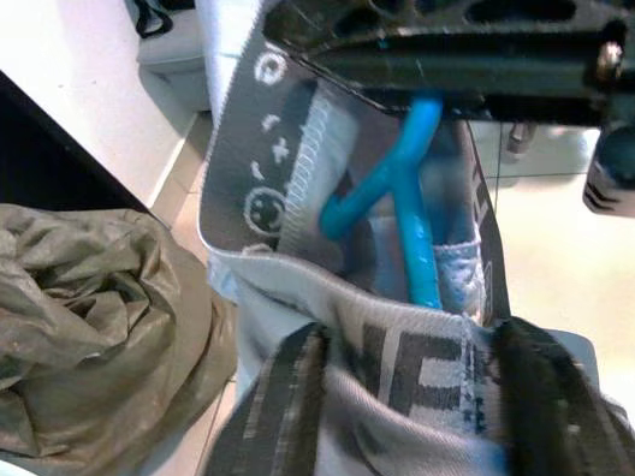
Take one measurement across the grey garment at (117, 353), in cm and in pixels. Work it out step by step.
Actual size ≈ 48.9 cm
Opposite edges: (117, 210), (117, 464)
Apparent size = 464 - 210 = 254 px
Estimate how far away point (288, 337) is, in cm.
9.8
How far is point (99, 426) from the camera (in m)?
0.914
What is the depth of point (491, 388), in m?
0.094
